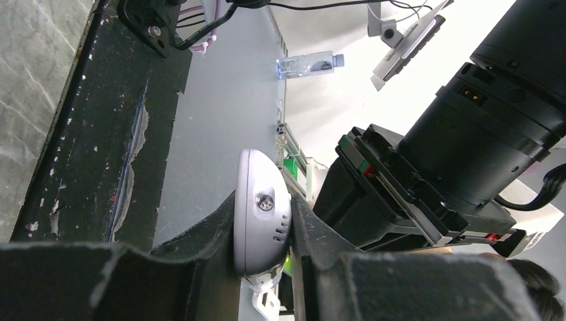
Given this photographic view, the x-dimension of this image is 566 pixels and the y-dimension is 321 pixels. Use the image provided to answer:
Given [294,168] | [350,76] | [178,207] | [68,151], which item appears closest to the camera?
[68,151]

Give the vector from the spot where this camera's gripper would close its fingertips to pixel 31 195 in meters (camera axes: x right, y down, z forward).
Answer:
(-0.167, 0.005, 0.047)

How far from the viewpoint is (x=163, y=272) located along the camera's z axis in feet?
0.142

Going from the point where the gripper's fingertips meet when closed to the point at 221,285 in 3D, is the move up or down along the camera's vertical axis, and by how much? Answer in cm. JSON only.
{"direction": "down", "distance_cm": 1.7}

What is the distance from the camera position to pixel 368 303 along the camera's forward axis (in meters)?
0.032

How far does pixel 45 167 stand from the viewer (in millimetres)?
205

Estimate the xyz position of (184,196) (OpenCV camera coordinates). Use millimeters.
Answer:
(-121, 42, 355)

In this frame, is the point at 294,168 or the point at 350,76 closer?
the point at 294,168

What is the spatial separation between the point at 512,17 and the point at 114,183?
29.9 cm

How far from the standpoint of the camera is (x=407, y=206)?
0.441 ft

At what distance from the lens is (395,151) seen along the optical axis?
154 millimetres

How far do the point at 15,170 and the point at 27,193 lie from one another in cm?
1.7

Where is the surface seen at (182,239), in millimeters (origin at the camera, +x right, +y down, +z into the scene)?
(-29, 23, 84)

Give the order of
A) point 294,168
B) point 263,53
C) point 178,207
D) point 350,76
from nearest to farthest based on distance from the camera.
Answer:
point 178,207 → point 263,53 → point 294,168 → point 350,76

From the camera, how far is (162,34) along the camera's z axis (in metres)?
0.322

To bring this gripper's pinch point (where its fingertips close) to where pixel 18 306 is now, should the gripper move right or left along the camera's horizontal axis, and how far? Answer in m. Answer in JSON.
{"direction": "left", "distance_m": 0.021}

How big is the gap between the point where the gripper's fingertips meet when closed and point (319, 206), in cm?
3.9

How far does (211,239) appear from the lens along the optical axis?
0.280 ft

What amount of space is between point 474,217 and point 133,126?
0.287 metres

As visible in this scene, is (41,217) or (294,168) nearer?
(41,217)

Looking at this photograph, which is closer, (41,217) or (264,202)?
(264,202)

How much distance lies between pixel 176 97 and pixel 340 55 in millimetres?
524

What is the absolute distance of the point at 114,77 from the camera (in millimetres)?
265

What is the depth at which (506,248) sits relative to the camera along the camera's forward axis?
7.51 inches

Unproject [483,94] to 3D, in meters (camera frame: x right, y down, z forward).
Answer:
(0.094, -0.031, 0.132)

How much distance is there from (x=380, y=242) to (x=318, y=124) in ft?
4.601

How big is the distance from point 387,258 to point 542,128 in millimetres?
138
